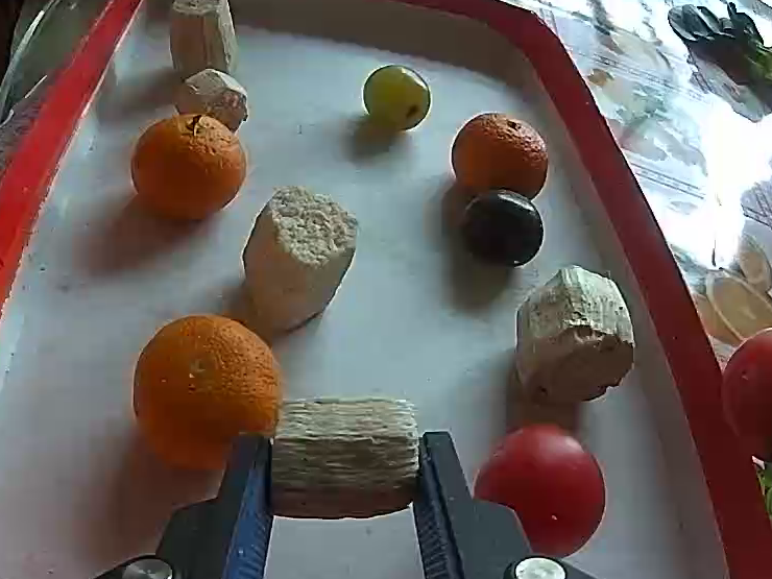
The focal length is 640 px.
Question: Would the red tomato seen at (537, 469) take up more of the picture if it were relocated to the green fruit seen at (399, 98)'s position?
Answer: No.

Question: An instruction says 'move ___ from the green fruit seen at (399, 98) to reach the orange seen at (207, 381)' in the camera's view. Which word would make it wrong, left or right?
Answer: Right.

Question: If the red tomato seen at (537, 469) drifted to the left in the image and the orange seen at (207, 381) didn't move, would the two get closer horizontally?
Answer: Yes.

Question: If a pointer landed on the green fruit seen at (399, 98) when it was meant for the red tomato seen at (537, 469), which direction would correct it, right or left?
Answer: Right.

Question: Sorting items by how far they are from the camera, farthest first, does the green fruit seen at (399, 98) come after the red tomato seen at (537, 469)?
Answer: No.

